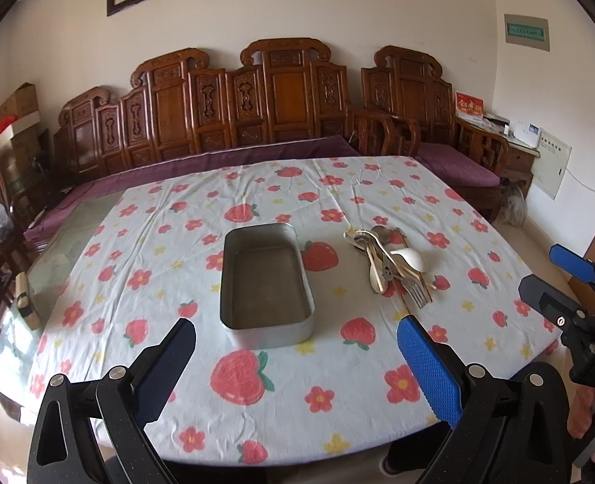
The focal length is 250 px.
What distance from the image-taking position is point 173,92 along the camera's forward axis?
3.726 feet

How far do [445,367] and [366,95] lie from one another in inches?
62.09

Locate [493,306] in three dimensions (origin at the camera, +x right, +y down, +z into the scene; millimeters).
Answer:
(349, 111, 331)

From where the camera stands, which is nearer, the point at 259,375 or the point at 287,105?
the point at 259,375

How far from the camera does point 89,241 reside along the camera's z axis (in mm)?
518

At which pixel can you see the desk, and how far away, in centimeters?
(255,431), 22.3 centimeters

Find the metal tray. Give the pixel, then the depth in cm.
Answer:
(264, 281), 40.5 cm

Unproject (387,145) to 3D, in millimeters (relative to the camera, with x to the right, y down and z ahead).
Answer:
(360, -389, 904)

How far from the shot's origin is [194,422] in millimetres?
226

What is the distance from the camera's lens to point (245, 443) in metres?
0.21

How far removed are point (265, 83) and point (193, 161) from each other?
0.59 metres

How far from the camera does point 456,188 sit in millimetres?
993

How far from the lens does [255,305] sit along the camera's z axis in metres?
0.37

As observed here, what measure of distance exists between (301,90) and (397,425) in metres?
1.49

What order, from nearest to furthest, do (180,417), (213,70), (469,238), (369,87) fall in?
(180,417), (469,238), (213,70), (369,87)

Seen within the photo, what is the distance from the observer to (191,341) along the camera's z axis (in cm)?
10.5

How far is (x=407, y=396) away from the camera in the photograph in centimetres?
24.6

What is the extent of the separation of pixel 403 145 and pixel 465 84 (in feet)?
3.52

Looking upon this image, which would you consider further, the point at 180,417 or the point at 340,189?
the point at 340,189
